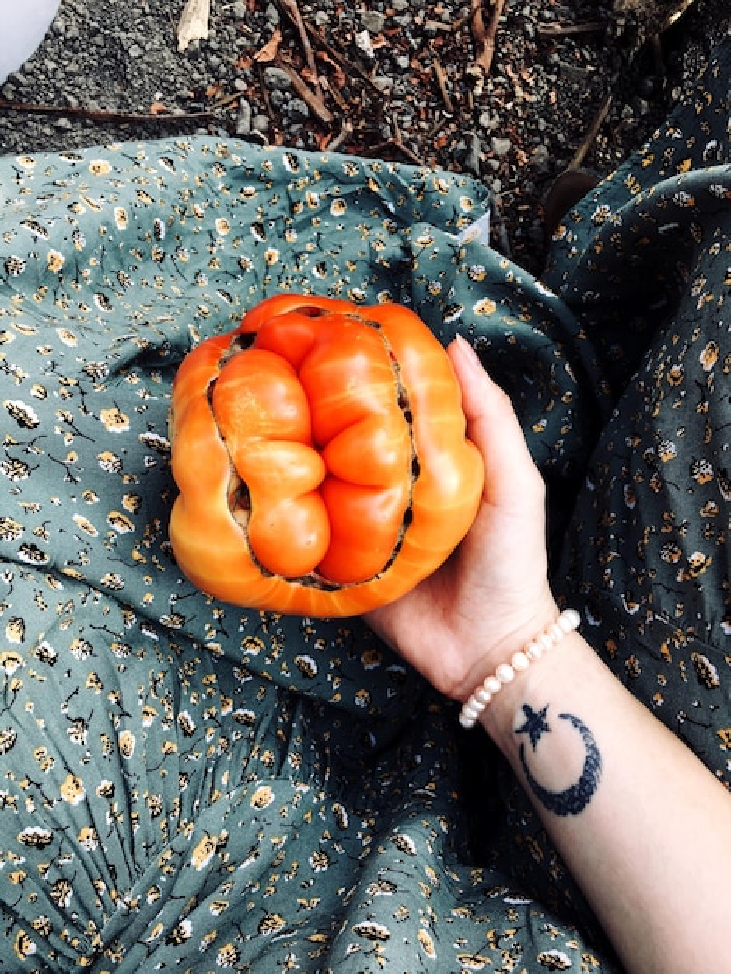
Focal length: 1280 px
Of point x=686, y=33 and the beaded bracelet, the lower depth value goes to the beaded bracelet.
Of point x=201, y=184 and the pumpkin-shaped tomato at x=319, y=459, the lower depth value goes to the pumpkin-shaped tomato at x=319, y=459.
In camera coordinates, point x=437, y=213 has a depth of 64 cm.
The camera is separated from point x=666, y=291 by 58 cm.
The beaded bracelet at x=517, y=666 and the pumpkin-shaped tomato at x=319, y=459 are 13 cm apart.
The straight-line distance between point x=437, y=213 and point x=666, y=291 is 13 cm.
